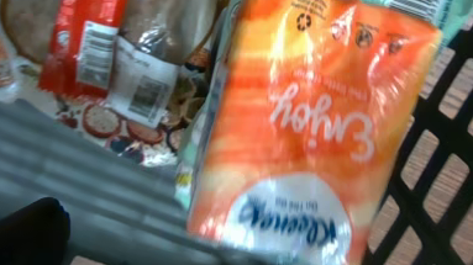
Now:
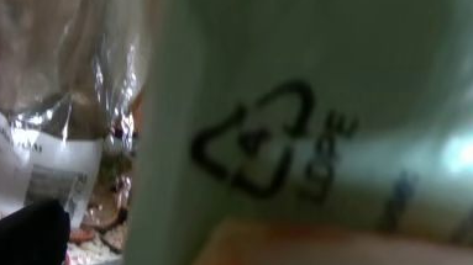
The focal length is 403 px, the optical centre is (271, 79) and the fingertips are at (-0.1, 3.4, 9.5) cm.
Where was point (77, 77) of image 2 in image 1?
[172, 27]
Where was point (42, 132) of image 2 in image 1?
[151, 55]
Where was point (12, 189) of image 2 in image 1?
[128, 91]
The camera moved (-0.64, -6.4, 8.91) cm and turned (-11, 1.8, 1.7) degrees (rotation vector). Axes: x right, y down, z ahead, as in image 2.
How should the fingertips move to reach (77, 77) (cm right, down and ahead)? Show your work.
Match in image 1: (172, 27)
Lens distortion: small
With the camera's turn undone = (172, 27) rotated by (11, -1.8, -1.7) degrees = (151, -52)
Shift in y = -52 − 77 = -129 px
Pixels from centre = -52 − 79 = -131 px
Depth = (focal length × move down − pixels from centre × move ahead) ÷ shift = (403 × (-6.4) − (-131) × 8.91) ÷ (-129) = (-2579.2 − (-1167.21)) ÷ (-129) = -1411.99 ÷ (-129) = 10.9 cm
Right of the camera = (x − centre x) × depth ÷ focal length = (77 − 271) × 10.9 ÷ 403 = -5.2 cm
Down from the camera = (y − centre y) × depth ÷ focal length = (77 − 79) × 10.9 ÷ 403 = -0.1 cm
From the fingertips = (right, down, depth) − fingertips = (-5.2, -0.1, 10.9) − (-0.1, 3.4, 9.5) = (-5.1, -3.5, 1.4) cm
Between the fingers? no
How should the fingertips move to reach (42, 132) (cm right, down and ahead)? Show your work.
Match in image 1: (151, 55)
Lens distortion: small
With the camera's turn undone = (151, 55) rotated by (11, -1.8, -1.7) degrees = (131, -21)
Shift in y = -21 − 132 = -153 px
Pixels from centre = -21 − 79 = -100 px
Depth = (focal length × move down − pixels from centre × move ahead) ÷ shift = (403 × (-6.4) − (-100) × 8.91) ÷ (-153) = (-2579.2 − (-891)) ÷ (-153) = -1688.2 ÷ (-153) = 11.0 cm
Right of the camera = (x − centre x) × depth ÷ focal length = (42 − 271) × 11.0 ÷ 403 = -6.3 cm
Down from the camera = (y − centre y) × depth ÷ focal length = (132 − 79) × 11.0 ÷ 403 = 1.4 cm
From the fingertips = (right, down, depth) − fingertips = (-6.3, 1.4, 11.0) − (-0.1, 3.4, 9.5) = (-6.2, -2.0, 1.5) cm
Between the fingers? no
